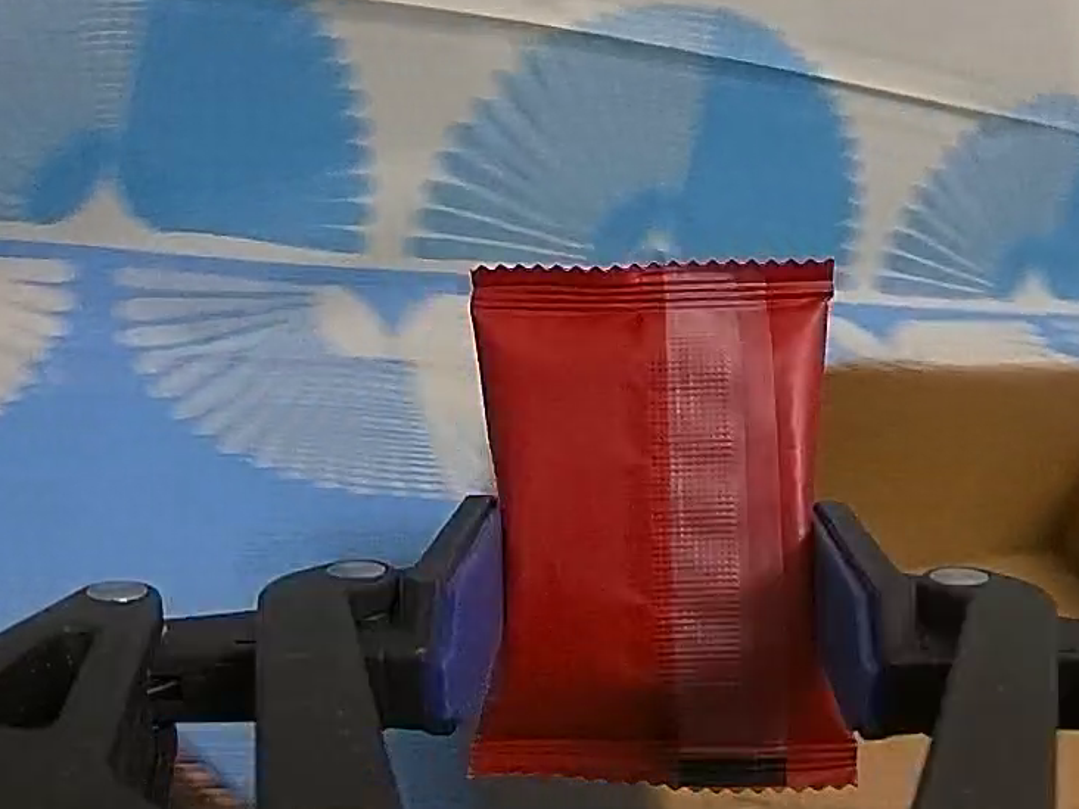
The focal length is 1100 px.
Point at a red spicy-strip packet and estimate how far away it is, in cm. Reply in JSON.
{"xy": [647, 397], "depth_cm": 15.1}
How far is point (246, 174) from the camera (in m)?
0.522
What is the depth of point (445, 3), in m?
0.541
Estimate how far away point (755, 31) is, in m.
0.618
